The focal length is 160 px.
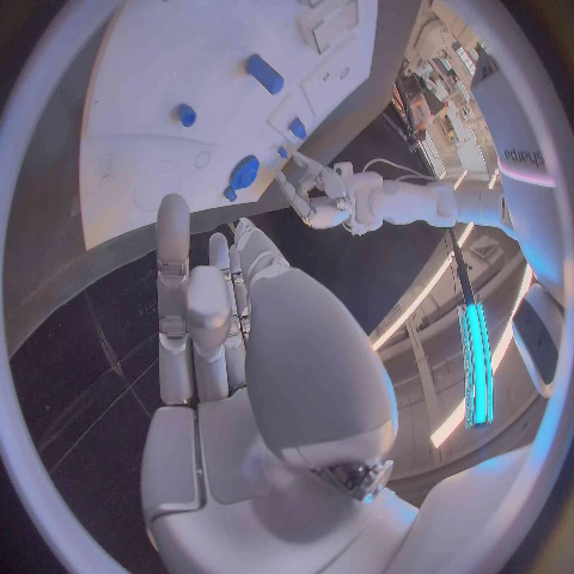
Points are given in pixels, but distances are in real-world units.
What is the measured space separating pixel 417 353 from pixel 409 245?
1670 mm

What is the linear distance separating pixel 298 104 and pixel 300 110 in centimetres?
1.6

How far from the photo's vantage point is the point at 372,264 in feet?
3.447

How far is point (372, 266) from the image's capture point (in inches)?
41.46

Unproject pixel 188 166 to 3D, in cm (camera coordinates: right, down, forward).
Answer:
(-11.8, -12.1, 16.3)

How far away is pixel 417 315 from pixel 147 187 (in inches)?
146.03

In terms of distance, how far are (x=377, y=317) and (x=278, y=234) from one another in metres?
0.921

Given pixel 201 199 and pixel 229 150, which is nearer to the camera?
pixel 229 150

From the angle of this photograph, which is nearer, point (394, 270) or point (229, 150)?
point (229, 150)

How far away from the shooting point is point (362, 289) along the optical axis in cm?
111.0

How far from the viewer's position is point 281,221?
1.093 m

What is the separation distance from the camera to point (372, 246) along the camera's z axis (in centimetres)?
102.1

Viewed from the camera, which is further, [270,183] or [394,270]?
[394,270]

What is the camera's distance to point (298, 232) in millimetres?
1090

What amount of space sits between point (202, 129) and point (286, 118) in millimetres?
145

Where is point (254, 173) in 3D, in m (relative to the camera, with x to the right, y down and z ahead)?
(-0.050, -0.163, 0.263)

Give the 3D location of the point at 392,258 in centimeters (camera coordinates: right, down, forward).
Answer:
(80.5, -16.2, 101.0)

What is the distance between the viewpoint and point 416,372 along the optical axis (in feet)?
6.336

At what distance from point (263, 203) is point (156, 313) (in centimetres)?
60.6

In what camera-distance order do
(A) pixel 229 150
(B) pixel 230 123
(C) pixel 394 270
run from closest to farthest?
1. (B) pixel 230 123
2. (A) pixel 229 150
3. (C) pixel 394 270

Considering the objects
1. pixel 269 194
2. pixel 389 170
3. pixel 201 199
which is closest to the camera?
pixel 201 199

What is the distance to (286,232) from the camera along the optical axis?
3.634ft

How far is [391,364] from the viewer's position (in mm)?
2435
